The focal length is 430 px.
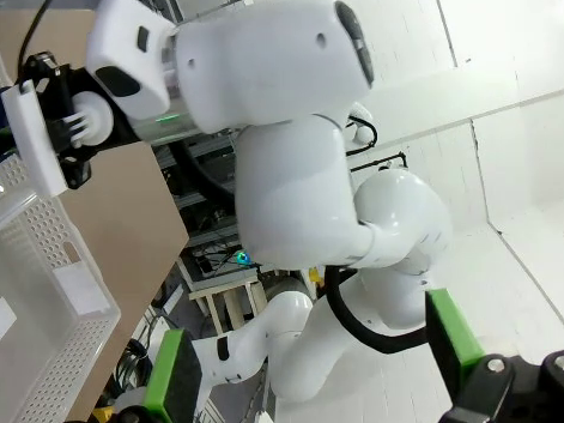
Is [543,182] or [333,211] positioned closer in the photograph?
[333,211]

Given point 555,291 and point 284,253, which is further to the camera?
point 555,291

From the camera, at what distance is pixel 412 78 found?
3516 mm

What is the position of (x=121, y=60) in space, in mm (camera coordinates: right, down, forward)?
(-104, -97, 257)

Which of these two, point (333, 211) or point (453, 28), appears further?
point (453, 28)

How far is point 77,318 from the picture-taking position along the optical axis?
585mm

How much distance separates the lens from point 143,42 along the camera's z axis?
27.6 centimetres

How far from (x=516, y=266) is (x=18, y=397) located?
3.594m

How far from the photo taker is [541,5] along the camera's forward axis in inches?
120.48

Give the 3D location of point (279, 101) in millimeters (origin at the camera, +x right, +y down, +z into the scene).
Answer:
(-2, -75, 290)

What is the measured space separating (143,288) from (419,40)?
11.043 ft

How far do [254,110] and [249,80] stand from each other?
0.084 ft

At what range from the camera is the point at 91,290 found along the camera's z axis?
57.7 cm

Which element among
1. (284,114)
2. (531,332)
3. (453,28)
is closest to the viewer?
(284,114)

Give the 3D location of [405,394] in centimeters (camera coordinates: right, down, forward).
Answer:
(79.9, 120.1, 259.2)

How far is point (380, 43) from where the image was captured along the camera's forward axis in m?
3.431

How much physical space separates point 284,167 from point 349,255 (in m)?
0.103

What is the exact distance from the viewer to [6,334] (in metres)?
0.478

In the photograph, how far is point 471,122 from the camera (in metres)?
3.608

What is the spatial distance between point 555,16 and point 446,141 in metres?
1.602

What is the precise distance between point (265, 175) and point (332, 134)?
0.063 meters

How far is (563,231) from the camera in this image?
3.286 metres

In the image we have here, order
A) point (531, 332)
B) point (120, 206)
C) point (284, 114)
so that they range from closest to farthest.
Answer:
1. point (284, 114)
2. point (120, 206)
3. point (531, 332)
